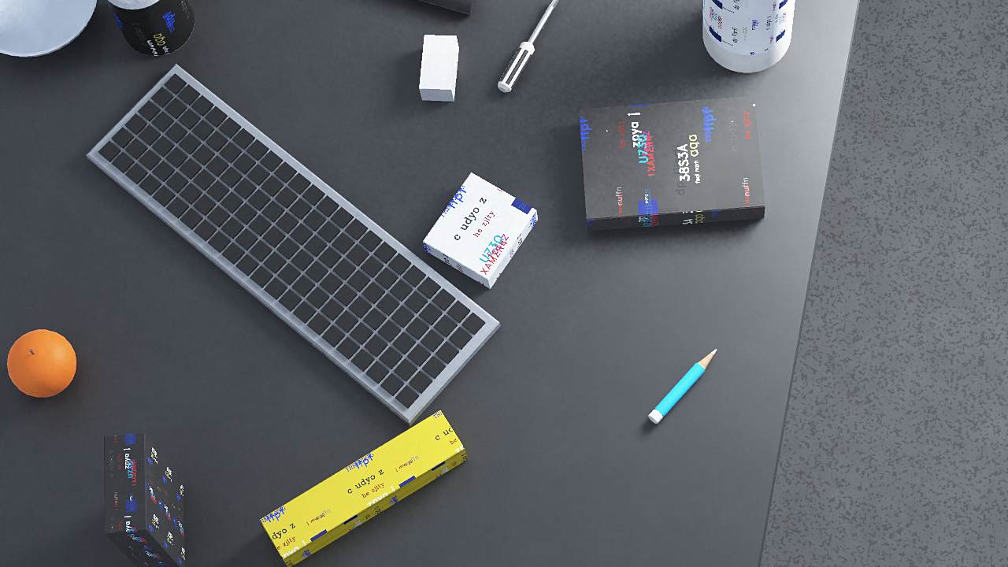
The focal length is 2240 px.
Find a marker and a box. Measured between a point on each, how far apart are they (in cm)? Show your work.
Marker: at (680, 389), depth ~ 209.1 cm
Box: at (364, 489), depth ~ 205.3 cm
Difference across the image ~ 30.7 cm
Depth difference = 209.1 - 205.3 = 3.8 cm
Straight-line distance = sqrt(difference across the image**2 + depth difference**2) = sqrt(30.7**2 + 3.8**2) = 30.9 cm
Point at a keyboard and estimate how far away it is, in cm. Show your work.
Position in the image: (294, 243)
Edge pixels: (249, 293), (334, 190)
Apparent size = sqrt((334 - 249)**2 + (293 - 190)**2) = 134 px
Real size ~ 13.1 cm
Depth = focal length * real size / apparent size = 2240 * 13.1 / 134 = 219.0 cm
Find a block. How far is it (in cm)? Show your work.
Position in the image: (439, 68)
Edge pixels: (436, 100), (441, 36)
Apparent size = sqrt((441 - 436)**2 + (100 - 36)**2) = 64 px
Real size ~ 6.5 cm
Depth = focal length * real size / apparent size = 2240 * 6.5 / 64 = 227.5 cm
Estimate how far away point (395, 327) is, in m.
2.127
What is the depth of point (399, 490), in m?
2.057
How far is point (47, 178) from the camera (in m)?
2.228
